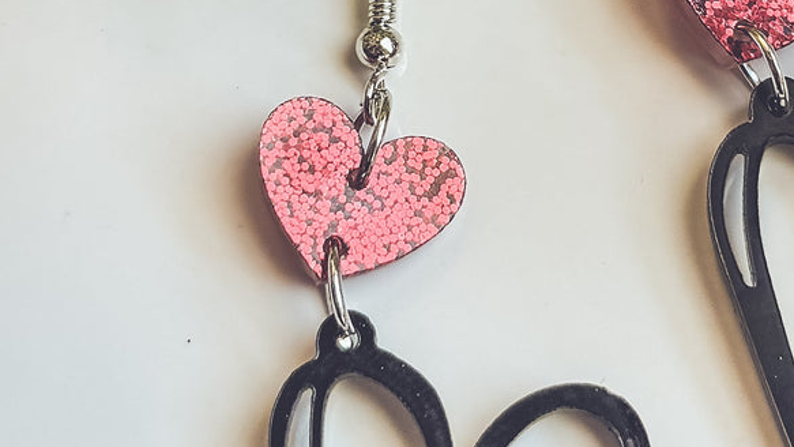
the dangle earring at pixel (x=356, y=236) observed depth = 0.11 meters
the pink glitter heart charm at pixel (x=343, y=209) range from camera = 0.11 meters
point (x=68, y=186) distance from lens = 0.12 meters
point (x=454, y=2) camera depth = 0.12 meters
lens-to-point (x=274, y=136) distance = 0.11 meters
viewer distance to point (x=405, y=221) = 0.12 meters
